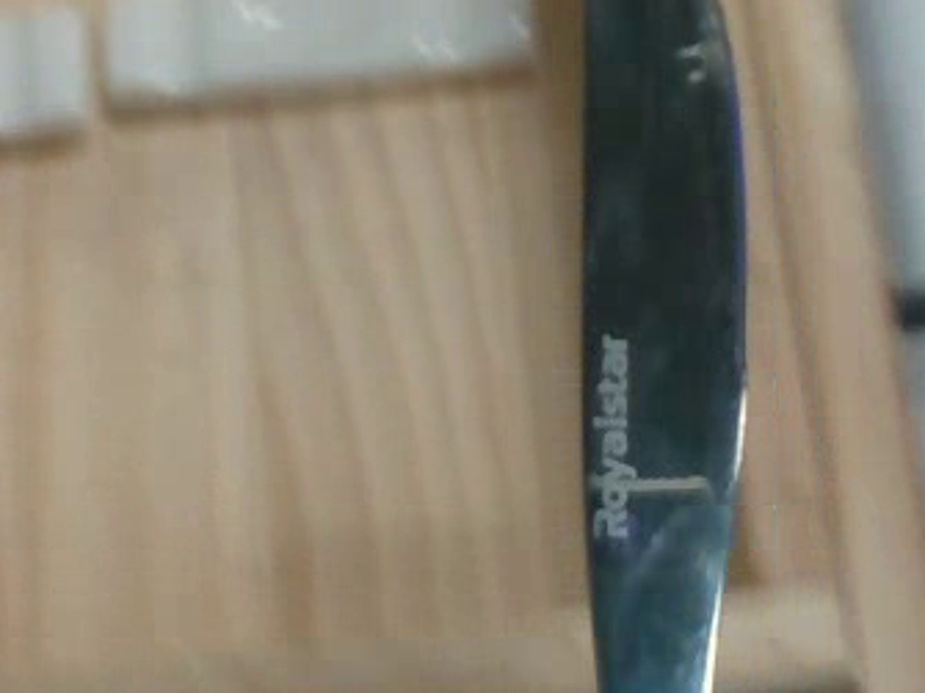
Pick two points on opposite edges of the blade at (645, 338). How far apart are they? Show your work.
True size: about 1.6 cm
Edge pixels: (586, 338), (744, 338)
Apparent size = 744 - 586 = 158 px
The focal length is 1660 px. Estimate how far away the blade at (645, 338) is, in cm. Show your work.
Depth = focal length * true size / apparent size = 1660 * 1.6 / 158 = 16.8 cm
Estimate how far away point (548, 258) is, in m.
0.42
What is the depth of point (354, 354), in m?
0.42
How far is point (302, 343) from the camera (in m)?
0.42
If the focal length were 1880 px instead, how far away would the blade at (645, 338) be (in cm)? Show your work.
Depth = focal length * true size / apparent size = 1880 * 1.6 / 158 = 19.0 cm
